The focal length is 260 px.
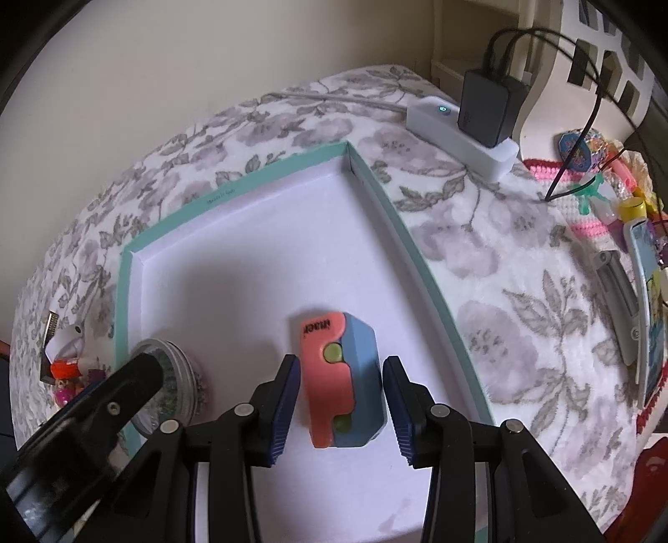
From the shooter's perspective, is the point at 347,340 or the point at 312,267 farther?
the point at 312,267

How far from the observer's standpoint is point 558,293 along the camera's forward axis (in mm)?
146

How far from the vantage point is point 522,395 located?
5.00 inches

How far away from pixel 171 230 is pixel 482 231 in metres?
0.265

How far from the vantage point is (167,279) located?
0.193m

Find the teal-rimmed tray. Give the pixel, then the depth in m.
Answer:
(422, 267), 0.141 m

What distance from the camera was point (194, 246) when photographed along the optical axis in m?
0.200

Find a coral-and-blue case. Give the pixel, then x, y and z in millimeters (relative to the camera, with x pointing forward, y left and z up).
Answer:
(340,378), at (114, -1, -38)

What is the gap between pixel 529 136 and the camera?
0.188 meters

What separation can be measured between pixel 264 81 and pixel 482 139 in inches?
13.77

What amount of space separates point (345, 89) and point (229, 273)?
305 millimetres

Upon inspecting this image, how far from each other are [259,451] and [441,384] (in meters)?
0.112

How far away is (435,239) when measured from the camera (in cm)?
17.5

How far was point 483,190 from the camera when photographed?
18.7 centimetres

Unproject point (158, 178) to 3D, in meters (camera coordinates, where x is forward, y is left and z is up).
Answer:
(0.263, 0.248, 0.159)

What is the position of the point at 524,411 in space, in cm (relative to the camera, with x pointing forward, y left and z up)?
(12.3, -12.1, -7.6)

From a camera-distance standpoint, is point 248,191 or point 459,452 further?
point 248,191

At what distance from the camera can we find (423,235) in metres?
0.177
